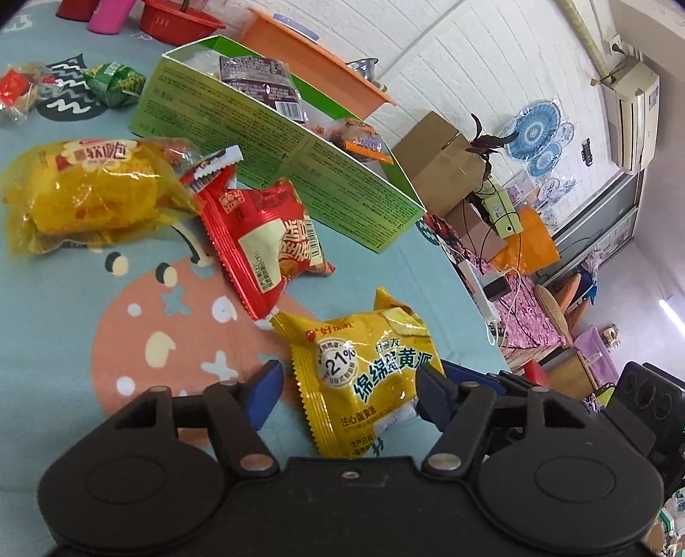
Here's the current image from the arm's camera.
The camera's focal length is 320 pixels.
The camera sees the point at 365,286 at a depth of 27.6 cm.
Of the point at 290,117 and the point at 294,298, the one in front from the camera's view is the point at 294,298.
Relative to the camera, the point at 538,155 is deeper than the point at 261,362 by 96.9 cm.
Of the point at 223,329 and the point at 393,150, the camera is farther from the point at 393,150.
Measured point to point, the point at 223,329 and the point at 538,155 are 145.8 cm apart.
